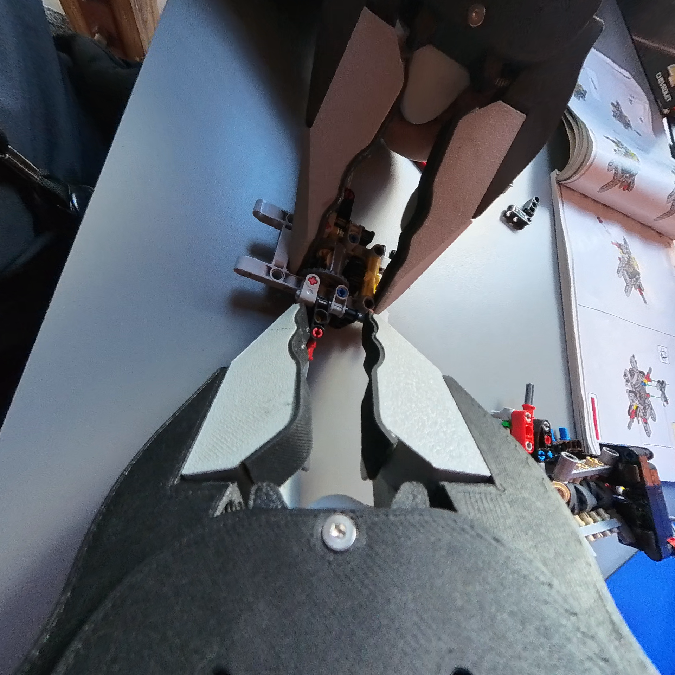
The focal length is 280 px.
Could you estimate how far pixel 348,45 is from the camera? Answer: Around 10.3cm.
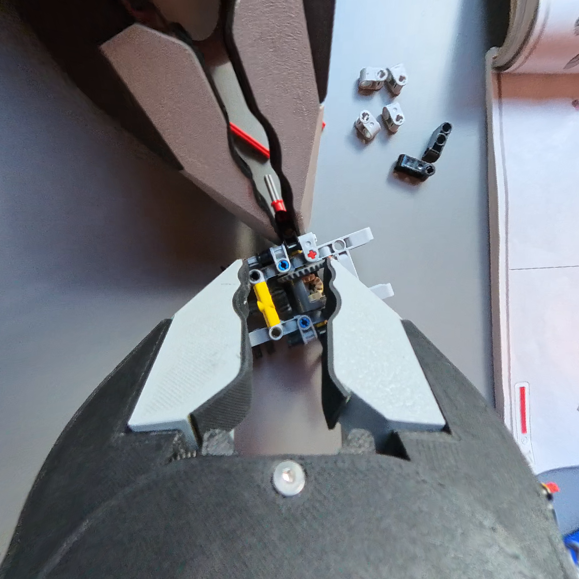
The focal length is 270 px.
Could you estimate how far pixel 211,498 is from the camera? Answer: Around 4.7cm.
